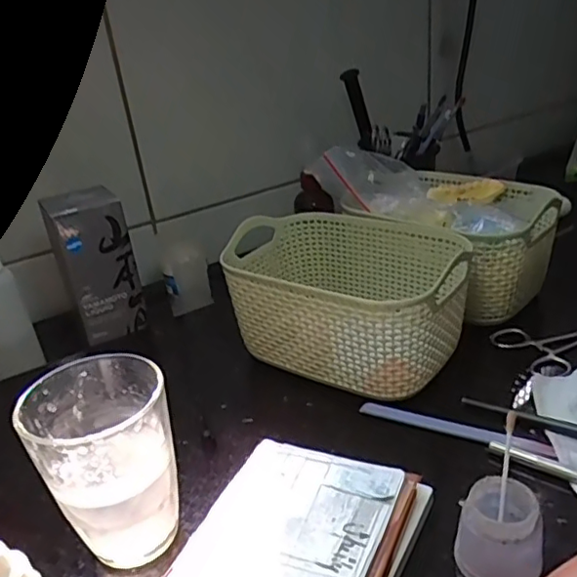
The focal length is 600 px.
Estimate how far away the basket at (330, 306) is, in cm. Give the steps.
Endpoints: (222, 273), (469, 273)
True span ≈ 18.3 cm
Span in pixels = 469 − 222 = 247 px
Depth = focal length × true span ÷ span in pixels = 600 × 18.3 ÷ 247 = 44.5 cm
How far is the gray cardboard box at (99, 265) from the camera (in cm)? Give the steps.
Endpoints: (75, 191), (120, 337)
True span ≈ 12.9 cm
Span in pixels = √((120 − 75)² + (337 − 191)²) = 153 px
Depth = focal length × true span ÷ span in pixels = 600 × 12.9 ÷ 153 = 50.6 cm
